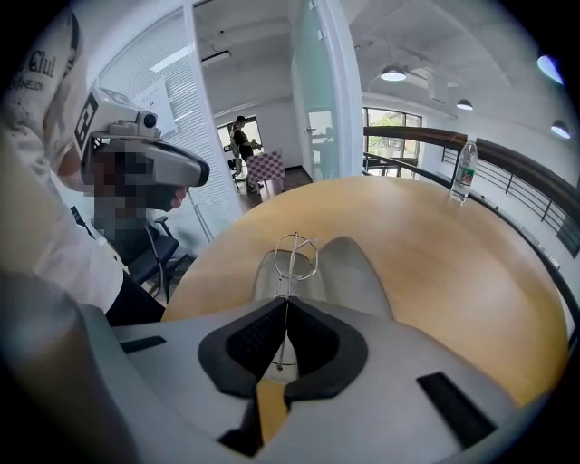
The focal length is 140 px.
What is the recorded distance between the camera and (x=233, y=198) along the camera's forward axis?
103.3 centimetres

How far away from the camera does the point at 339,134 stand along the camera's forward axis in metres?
0.854

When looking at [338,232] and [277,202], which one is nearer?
[338,232]

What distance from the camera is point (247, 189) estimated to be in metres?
2.964

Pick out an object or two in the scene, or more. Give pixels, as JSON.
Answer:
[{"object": "glasses", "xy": [295, 256]}, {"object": "bottle", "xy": [463, 169]}, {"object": "open case", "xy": [345, 273]}]

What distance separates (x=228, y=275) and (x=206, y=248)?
0.135 meters

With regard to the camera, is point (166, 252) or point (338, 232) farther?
point (166, 252)

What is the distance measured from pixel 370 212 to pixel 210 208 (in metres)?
1.144

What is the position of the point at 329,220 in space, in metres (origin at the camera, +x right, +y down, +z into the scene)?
(0.092, -0.018, 0.309)

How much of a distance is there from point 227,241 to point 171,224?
1180mm

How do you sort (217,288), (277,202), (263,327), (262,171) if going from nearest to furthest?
(263,327) → (217,288) → (277,202) → (262,171)

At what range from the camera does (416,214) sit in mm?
265

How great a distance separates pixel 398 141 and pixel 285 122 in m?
3.784

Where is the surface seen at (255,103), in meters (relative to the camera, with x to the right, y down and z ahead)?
(-0.810, -2.940, 2.508)

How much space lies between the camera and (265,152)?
2226mm

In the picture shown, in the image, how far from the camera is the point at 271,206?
44.0 centimetres

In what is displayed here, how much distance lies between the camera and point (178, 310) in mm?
177

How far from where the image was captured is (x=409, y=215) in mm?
268
